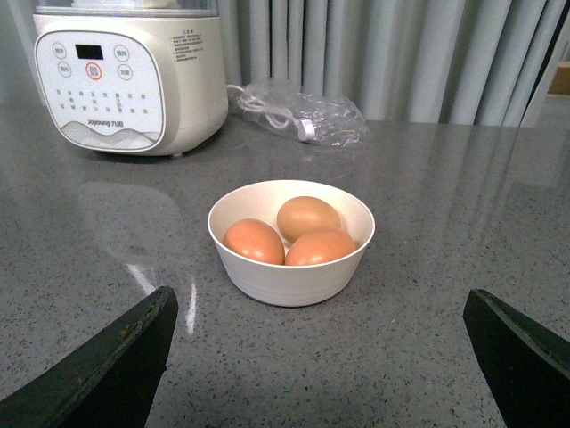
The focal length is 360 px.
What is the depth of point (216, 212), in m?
0.261
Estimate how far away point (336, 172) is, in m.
0.443
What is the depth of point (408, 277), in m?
0.270
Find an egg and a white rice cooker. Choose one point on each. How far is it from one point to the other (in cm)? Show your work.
Egg: pixel (250, 236), depth ≈ 24.3 cm
White rice cooker: pixel (131, 69), depth ≈ 37.8 cm
Gap across the image ≈ 22.3 cm
Depth gap = 37.8 - 24.3 = 13.5 cm
Straight-line distance = sqrt(gap across the image^2 + depth gap^2) = sqrt(22.3^2 + 13.5^2) = 26.1 cm
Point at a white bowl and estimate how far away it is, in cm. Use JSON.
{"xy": [281, 285], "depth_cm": 21.8}
